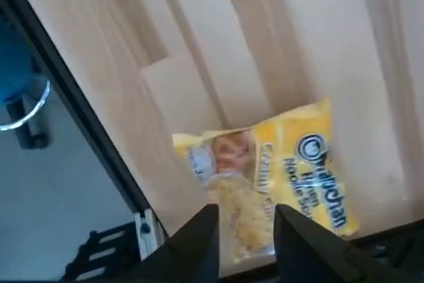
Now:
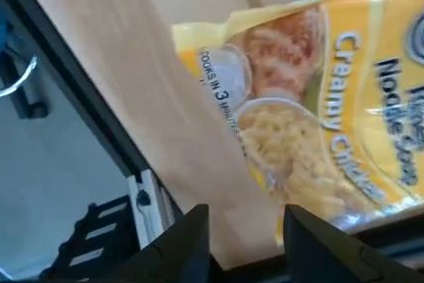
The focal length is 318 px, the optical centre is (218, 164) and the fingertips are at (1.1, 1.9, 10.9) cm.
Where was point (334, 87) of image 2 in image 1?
[263, 169]
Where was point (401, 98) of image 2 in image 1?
[298, 177]
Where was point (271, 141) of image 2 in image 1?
[227, 197]
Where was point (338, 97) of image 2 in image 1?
[265, 174]
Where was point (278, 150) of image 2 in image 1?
[231, 203]
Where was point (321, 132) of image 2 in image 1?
[256, 194]
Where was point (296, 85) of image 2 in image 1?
[240, 167]
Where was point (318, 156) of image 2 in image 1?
[255, 207]
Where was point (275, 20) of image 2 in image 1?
[229, 134]
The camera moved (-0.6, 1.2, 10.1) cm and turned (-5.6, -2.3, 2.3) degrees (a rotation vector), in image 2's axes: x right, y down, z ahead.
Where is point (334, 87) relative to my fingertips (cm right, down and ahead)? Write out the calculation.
Match in image 1: (263, 169)
Lens distortion: small
Corrected for the turn = (263, 169) rotated by (5.6, 2.3, -2.3) degrees = (276, 136)
Shift in x = 276 − 334 = -58 px
Pixels from centre = 276 − 218 = 58 px
Depth = (focal length × move right − pixels from centre × move ahead) / shift = (318 × (-0.6) − 58 × 10.1) / (-58) = (-190.8 − 585.8) / (-58) = -776.6 / (-58) = 13.4 cm
Right of the camera = (x − centre x) × depth / focal length = (334 − 218) × 13.4 / 318 = 4.9 cm
Down from the camera = (y − centre y) × depth / focal length = (87 − 164) × 13.4 / 318 = -3.2 cm
From the fingertips = (right, down, depth) − fingertips = (4.9, -3.2, 13.4) − (1.1, 1.9, 10.9) = (3.8, -5.1, 2.5) cm
Would closing now pinch that exact spot? no
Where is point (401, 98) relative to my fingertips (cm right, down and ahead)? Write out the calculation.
Match in image 1: (298, 177)
Lens distortion: small
Corrected for the turn = (298, 177) rotated by (5.6, 2.3, -2.3) degrees = (312, 142)
Shift in x = 312 − 401 = -89 px
Pixels from centre = 312 − 218 = 94 px
Depth = (focal length × move right − pixels from centre × move ahead) / shift = (318 × (-0.6) − 94 × 10.1) / (-89) = (-190.8 − 949.4) / (-89) = -1140.2 / (-89) = 12.8 cm
Right of the camera = (x − centre x) × depth / focal length = (401 − 218) × 12.8 / 318 = 7.4 cm
Down from the camera = (y − centre y) × depth / focal length = (98 − 164) × 12.8 / 318 = -2.7 cm
From the fingertips = (right, down, depth) − fingertips = (7.4, -2.7, 12.8) − (1.1, 1.9, 10.9) = (6.3, -4.6, 1.9) cm
Would closing now pinch that exact spot? no
